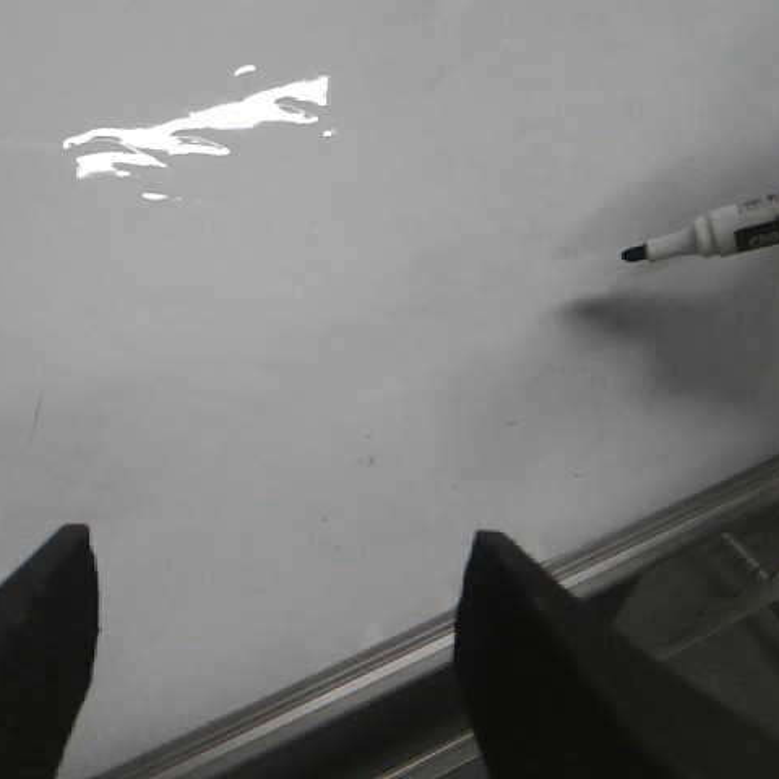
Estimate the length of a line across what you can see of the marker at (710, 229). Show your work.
Physical span ≈ 1.2 cm
Edge pixels: (707, 213), (716, 253)
Span in pixels = sqrt((716 - 707)^2 + (253 - 213)^2) = 41 px
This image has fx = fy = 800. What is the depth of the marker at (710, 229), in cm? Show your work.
Depth = focal length * physical span / span in pixels = 800 * 1.2 / 41 = 23.4 cm
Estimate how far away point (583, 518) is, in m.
0.311
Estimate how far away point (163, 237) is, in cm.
23.7
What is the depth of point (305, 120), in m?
0.242
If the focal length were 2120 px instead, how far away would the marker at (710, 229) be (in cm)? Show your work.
Depth = focal length * physical span / span in pixels = 2120 * 1.2 / 41 = 62.0 cm
